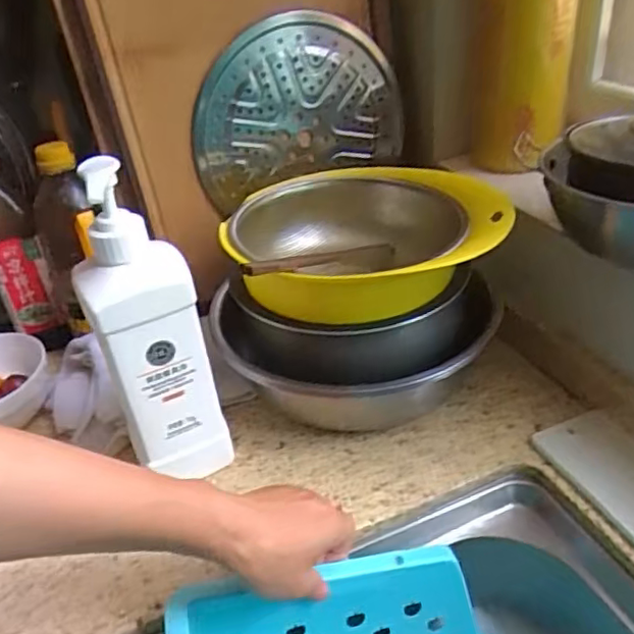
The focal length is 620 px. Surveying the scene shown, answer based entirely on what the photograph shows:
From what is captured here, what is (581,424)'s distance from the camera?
1.891 feet

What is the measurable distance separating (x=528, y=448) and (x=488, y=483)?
51 mm

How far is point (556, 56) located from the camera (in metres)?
0.639

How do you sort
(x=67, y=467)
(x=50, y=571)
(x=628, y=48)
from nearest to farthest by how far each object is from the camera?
1. (x=67, y=467)
2. (x=50, y=571)
3. (x=628, y=48)

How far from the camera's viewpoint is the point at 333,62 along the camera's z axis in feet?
2.259

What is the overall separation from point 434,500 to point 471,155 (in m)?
0.424

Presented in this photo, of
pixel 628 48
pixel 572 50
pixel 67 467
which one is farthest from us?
pixel 628 48

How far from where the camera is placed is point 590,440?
1.852 ft

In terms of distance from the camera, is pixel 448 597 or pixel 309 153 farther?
pixel 309 153

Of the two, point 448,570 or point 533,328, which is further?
point 533,328

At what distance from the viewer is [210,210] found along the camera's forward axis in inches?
28.08

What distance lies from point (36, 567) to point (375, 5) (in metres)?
0.702

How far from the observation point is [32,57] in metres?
0.797

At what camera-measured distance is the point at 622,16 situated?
0.686 meters

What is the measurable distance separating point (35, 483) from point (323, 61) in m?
0.540

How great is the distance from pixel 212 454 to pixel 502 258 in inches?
14.30

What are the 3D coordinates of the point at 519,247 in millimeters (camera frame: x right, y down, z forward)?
(214, -74, 654)

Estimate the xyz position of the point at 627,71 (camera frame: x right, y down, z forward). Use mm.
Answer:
(365, -288, 728)

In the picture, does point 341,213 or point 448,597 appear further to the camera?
point 341,213

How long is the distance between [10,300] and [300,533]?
0.491 metres

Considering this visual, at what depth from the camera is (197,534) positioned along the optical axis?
368mm

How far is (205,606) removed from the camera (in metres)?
0.447

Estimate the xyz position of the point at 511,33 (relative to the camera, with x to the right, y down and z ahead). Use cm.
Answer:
(21.8, -31.9, 69.5)
